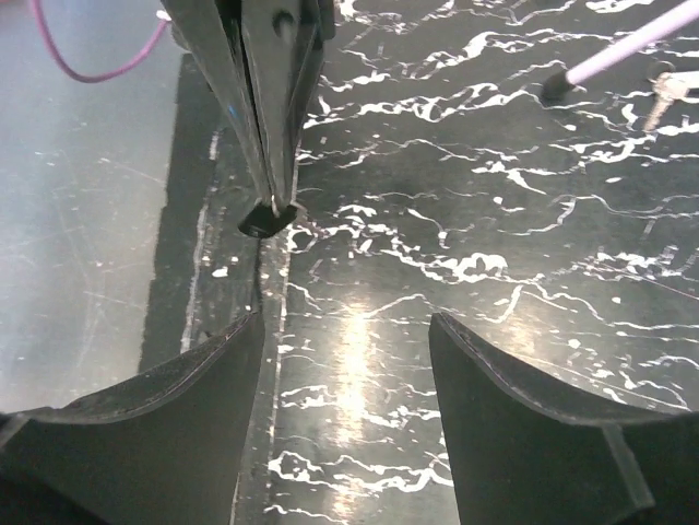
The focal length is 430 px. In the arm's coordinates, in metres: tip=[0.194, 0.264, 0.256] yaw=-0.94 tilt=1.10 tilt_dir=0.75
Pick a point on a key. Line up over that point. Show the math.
Key: pixel (671, 90)
Spot straight below the gripper: (410, 348)
Offset right in the picture ≈ 0.228 m
Offset up in the picture ≈ 0.214 m
Picture right, in the arm's axes = (cos(yaw), sin(yaw)) = (cos(-0.94), sin(-0.94)) = (0.590, -0.808)
Picture up, in the arm's axes = (-sin(yaw), cos(yaw)) = (0.808, 0.590)
Move = offset right × picture right + offset up × picture up = 0.228 × (0.590, -0.808) + 0.214 × (0.808, 0.590) = (0.307, -0.058) m
New position = tip + move = (0.194, 0.264) + (0.307, -0.058) = (0.501, 0.206) m
Distance to move = √(0.307² + (-0.058)²) = 0.312 m
Lined up before moving (within 0.02 m)? 0.312 ≥ 0.02, so no
